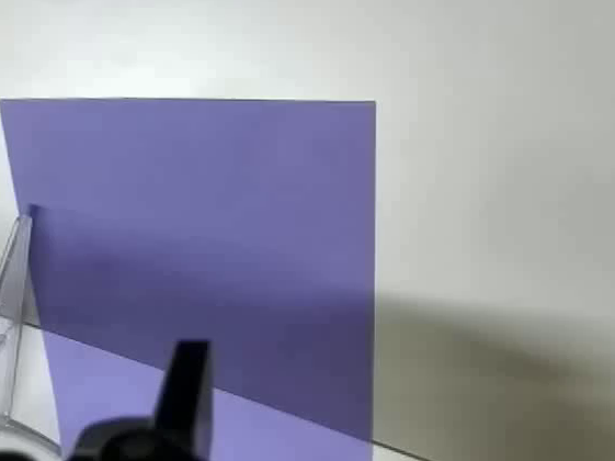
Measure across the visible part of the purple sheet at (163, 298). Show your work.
Real size ≈ 26.0 cm
Edges: (34, 298), (374, 298)
Size in pixels = 374 - 34 = 340 px
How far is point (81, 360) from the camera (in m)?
0.638
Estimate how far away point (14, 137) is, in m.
0.564
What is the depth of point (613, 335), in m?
0.563
